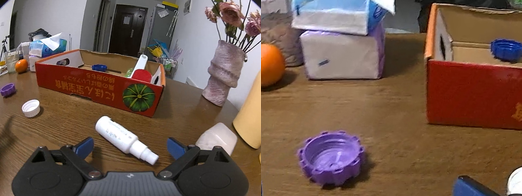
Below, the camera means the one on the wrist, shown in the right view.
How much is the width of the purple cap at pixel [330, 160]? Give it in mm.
approximately 53 millimeters
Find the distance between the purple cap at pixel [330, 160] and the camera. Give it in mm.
approximately 251 millimeters
